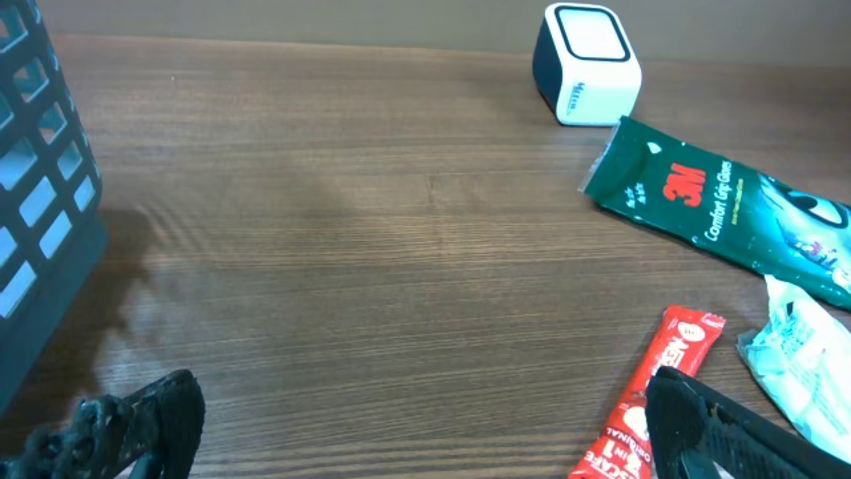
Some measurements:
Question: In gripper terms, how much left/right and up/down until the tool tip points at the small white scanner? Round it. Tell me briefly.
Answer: 6 inches to the right and 1 inch up, roughly.

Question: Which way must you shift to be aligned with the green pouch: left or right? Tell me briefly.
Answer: Hmm, right.

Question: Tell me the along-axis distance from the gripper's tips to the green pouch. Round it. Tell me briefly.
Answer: Around 11 inches to go.

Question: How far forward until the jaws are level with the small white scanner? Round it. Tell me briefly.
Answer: Around 15 inches forward.

